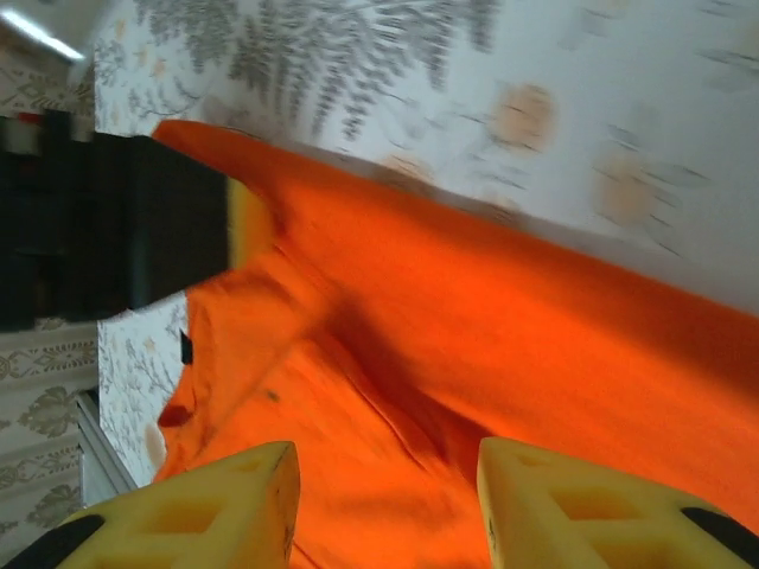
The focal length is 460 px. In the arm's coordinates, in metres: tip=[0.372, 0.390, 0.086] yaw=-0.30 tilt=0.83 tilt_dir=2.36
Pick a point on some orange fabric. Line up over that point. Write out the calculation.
Orange fabric: pixel (404, 328)
Going straight down, the gripper lands at: (534, 387)
Error right in the picture ≈ -0.045 m
Error up in the picture ≈ 0.013 m
Picture right, in the arm's axes = (cos(yaw), sin(yaw)) = (cos(-0.30), sin(-0.30)) = (0.955, -0.296)
Picture up, in the arm's axes = (-sin(yaw), cos(yaw)) = (0.296, 0.955)
Move = error right × picture right + error up × picture up = -0.045 × (0.955, -0.296) + 0.013 × (0.296, 0.955) = (-0.039, 0.026) m
Goal = tip + move = (0.372, 0.390) + (-0.039, 0.026) = (0.333, 0.416) m
Distance to move = √((-0.039)² + 0.026²) = 0.047 m
Lined up before the move (within 0.02 m)? 0.047 ≥ 0.02, so no
